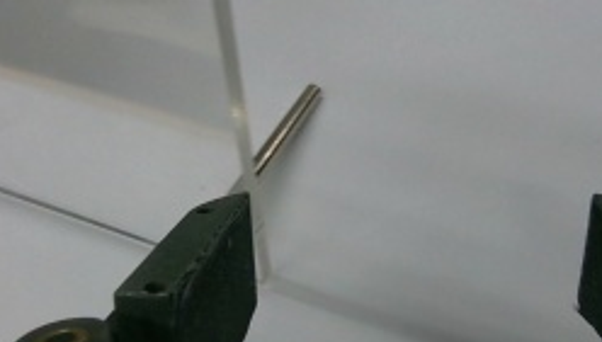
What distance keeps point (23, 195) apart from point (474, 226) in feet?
0.45

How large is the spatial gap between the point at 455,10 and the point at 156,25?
0.367 ft

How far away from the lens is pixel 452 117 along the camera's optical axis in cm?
16.7

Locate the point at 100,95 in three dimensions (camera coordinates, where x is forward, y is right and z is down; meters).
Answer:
(0.192, -0.067, -0.025)

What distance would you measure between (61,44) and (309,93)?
0.321 feet

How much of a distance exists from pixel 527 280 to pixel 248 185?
8.5 centimetres

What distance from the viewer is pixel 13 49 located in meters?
0.21

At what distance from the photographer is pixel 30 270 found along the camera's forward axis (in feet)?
0.52

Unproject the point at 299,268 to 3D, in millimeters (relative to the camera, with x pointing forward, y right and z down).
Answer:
(147, 0, 27)

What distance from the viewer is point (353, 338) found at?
13.4cm

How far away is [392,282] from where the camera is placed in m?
0.14

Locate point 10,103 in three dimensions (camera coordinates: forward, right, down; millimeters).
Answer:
(196, -98, -23)

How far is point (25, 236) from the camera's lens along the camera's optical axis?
0.17m

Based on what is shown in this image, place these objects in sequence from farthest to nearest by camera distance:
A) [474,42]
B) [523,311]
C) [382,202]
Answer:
[474,42] → [382,202] → [523,311]

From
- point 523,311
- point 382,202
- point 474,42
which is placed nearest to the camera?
point 523,311

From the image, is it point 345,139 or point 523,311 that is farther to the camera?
point 345,139

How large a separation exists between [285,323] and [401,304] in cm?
3.1

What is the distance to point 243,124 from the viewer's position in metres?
0.18

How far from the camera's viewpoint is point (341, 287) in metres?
0.14

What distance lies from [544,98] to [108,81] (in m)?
0.15

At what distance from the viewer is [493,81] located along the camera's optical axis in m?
0.17

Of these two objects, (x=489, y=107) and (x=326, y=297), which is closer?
(x=326, y=297)
